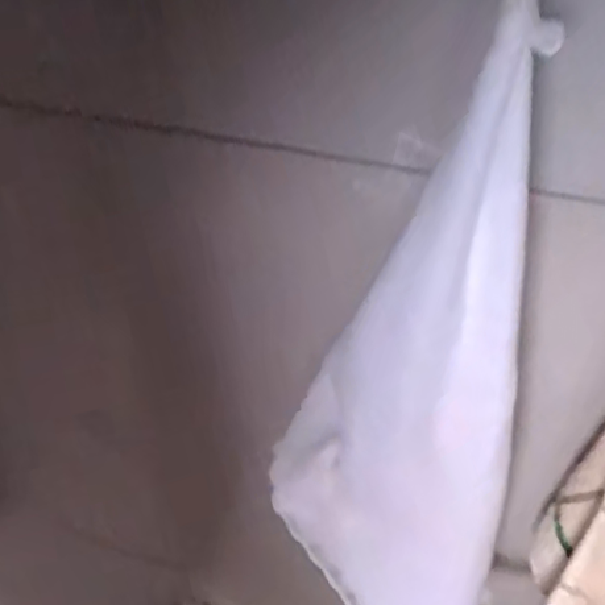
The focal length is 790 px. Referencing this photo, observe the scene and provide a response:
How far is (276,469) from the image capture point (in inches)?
13.76

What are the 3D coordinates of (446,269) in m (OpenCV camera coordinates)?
(0.049, -0.011, 0.265)

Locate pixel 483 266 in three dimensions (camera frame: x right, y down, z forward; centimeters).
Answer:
(6.1, -1.2, 26.4)

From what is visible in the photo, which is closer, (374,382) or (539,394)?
(374,382)

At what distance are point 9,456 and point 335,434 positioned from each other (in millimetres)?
592

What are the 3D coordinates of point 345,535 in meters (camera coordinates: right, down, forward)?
(0.019, 0.101, 0.338)

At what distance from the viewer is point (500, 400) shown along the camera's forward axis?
295 millimetres

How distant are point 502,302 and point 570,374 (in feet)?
0.257

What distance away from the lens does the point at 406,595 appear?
0.344 m

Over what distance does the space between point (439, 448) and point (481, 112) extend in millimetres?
136

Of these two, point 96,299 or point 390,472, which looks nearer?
point 390,472

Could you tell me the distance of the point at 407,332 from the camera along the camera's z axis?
28.4cm

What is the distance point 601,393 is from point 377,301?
11.6cm

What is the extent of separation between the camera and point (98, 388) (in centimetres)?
77.0

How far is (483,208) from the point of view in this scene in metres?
0.251

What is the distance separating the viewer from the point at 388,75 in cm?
32.8

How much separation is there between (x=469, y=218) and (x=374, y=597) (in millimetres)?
185

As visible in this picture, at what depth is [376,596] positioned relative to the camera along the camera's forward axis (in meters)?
0.346

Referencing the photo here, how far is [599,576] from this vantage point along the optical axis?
313mm

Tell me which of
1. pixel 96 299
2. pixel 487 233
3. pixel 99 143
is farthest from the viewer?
pixel 96 299

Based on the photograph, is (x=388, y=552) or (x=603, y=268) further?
(x=388, y=552)

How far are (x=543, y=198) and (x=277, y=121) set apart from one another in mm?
110

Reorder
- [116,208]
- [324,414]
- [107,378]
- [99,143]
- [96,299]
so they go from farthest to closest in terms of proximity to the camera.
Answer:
[107,378]
[96,299]
[116,208]
[99,143]
[324,414]
